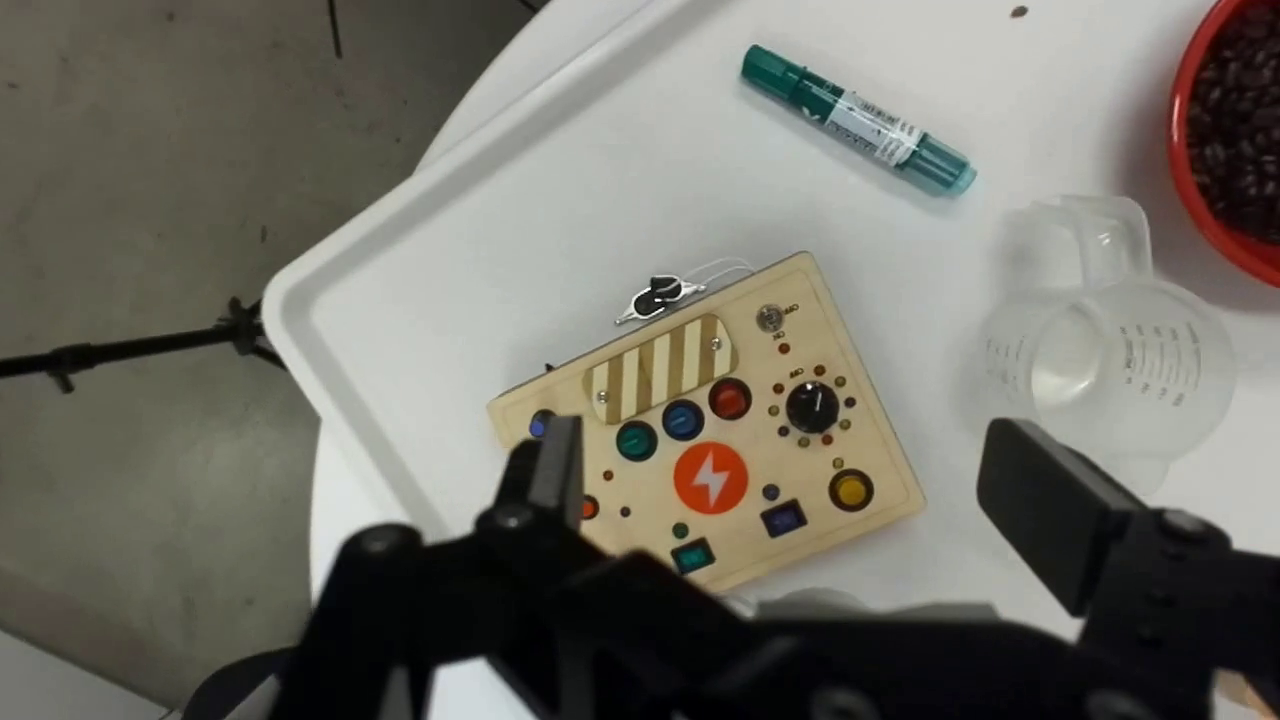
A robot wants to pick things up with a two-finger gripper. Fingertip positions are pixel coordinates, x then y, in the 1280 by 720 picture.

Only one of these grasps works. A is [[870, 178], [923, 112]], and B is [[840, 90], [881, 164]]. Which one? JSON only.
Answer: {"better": "A", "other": "too_narrow"}

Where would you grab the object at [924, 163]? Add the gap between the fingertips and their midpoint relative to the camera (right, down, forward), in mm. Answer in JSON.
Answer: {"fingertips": [[831, 159], [875, 85]], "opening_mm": 42, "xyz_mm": [112, -125, 384]}

